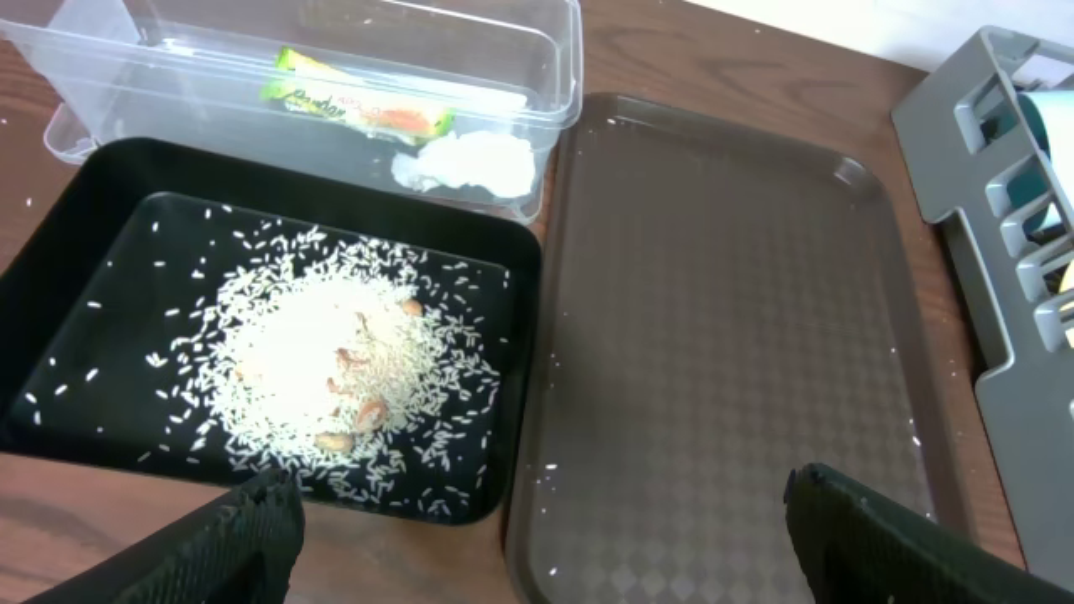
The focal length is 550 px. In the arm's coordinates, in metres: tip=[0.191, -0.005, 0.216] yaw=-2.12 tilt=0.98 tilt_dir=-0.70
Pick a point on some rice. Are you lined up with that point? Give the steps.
Rice: pixel (328, 359)
Going straight down, the gripper lands at: (443, 568)
Offset right in the image ~ -0.078 m
Offset up in the image ~ 0.109 m
Image right, in the arm's axes = (cos(yaw), sin(yaw)) = (cos(-2.12), sin(-2.12)) = (-0.522, -0.853)
Image up, in the arm's axes = (-sin(yaw), cos(yaw)) = (0.853, -0.522)
Move = offset right * image right + offset up * image up = -0.078 * (-0.522, -0.853) + 0.109 * (0.853, -0.522) = (0.134, 0.010) m
New position = tip + move = (0.191, -0.005) + (0.134, 0.010) = (0.325, 0.005) m
Distance to move = sqrt(0.134**2 + 0.010**2) = 0.134 m
Lined up (within 0.02 m)? 0.134 >= 0.02, so no
